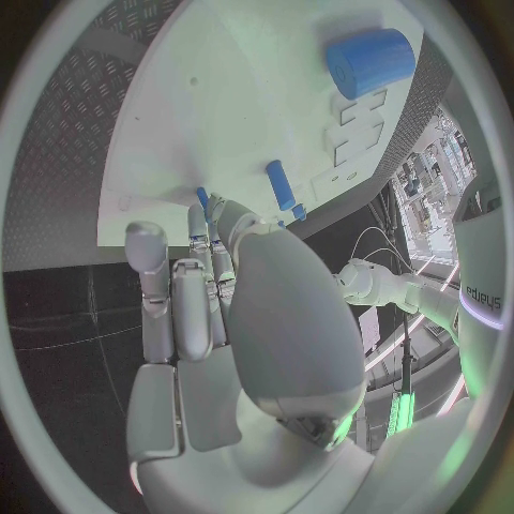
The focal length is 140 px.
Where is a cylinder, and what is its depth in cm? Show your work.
Position in the image: (281, 186)
Edges: (271, 161), (289, 207)
Span in pixels = √((289 - 271)² + (207 - 161)²) = 49 px
Real span ≈ 4.2 cm
Depth = focal length · real span / span in pixels = 140 · 4.2 / 49 = 12.0 cm
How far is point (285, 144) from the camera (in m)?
0.126
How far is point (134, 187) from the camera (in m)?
0.095
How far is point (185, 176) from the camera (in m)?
0.116
